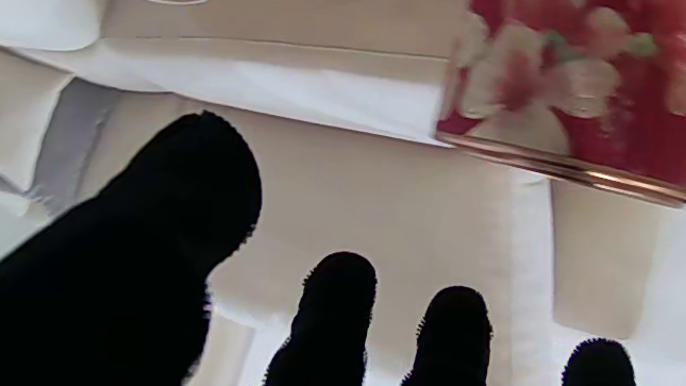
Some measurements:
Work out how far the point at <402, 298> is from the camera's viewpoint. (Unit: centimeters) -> 54.1 cm
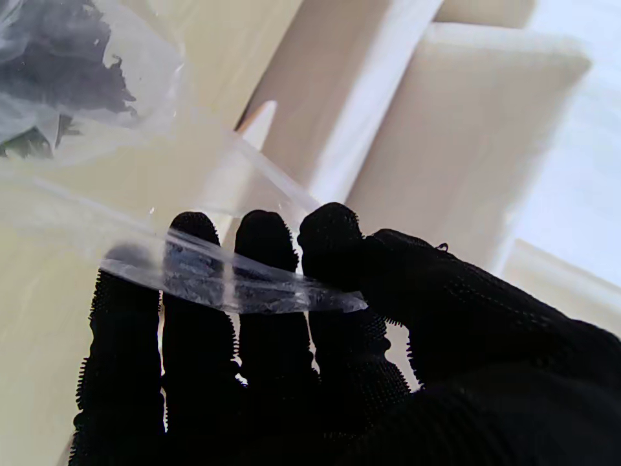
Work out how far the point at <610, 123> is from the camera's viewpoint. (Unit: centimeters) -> 44.2 cm
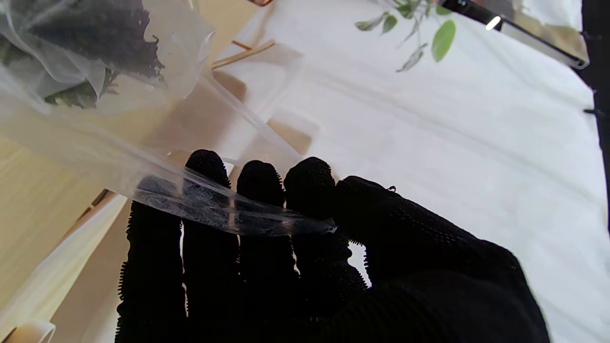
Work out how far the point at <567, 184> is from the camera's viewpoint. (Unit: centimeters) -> 65.0 cm
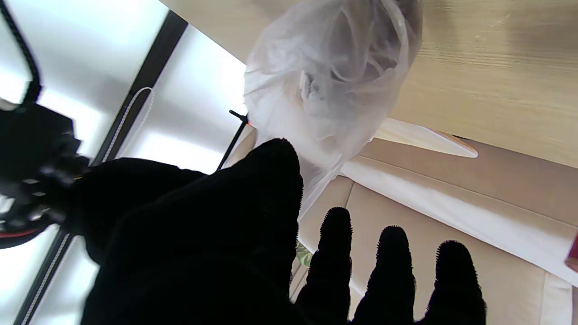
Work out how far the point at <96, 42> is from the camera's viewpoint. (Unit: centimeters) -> 69.1 cm
